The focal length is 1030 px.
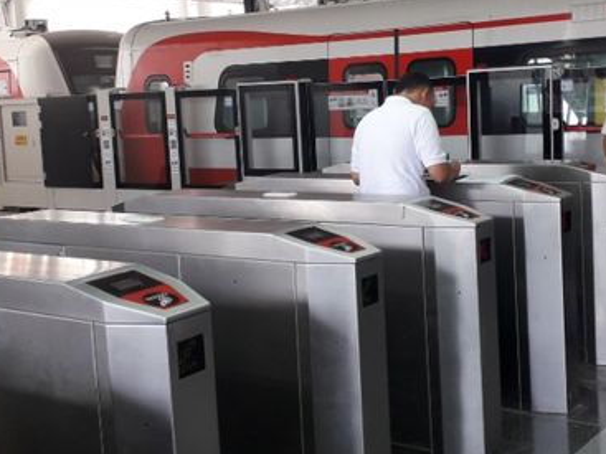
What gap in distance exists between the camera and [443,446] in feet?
14.7

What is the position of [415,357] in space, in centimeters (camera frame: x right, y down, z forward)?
(49, 57, 449)

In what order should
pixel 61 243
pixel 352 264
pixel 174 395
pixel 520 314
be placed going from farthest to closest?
pixel 520 314
pixel 61 243
pixel 352 264
pixel 174 395

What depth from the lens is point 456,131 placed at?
911cm

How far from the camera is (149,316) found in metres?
2.80

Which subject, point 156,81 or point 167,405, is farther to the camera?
point 156,81

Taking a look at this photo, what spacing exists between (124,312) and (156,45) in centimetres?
935

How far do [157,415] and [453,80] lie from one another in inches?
260

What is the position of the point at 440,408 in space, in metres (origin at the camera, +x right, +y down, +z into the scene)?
(0.60, 0.80, 4.49)

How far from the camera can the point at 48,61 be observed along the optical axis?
15.6m

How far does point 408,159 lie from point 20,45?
12.1 metres

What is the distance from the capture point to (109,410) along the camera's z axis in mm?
2980

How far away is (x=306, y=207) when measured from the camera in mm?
4823

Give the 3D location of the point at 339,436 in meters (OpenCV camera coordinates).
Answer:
(0.14, 0.78, 3.83)

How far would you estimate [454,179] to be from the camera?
5505 mm

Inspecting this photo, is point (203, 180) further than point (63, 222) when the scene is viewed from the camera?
Yes

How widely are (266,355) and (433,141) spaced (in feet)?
5.78

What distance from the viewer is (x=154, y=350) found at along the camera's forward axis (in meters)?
2.81

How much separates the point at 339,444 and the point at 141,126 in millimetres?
8580

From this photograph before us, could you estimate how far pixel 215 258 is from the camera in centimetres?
394

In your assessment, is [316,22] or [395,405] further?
[316,22]

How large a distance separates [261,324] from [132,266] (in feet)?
2.91

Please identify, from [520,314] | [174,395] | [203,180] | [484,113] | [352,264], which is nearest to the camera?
[174,395]
